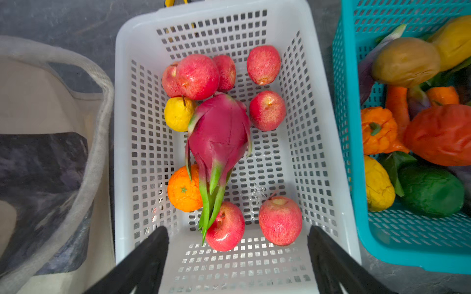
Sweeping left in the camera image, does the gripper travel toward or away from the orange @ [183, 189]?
toward
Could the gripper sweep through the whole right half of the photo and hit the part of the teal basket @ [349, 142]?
yes
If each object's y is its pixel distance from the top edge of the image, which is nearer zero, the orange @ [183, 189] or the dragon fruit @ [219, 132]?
the dragon fruit
